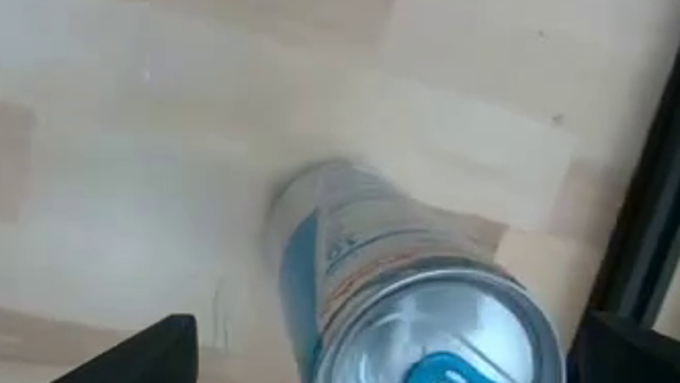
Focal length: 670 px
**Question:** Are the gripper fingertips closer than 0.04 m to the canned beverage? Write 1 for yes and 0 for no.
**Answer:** 1

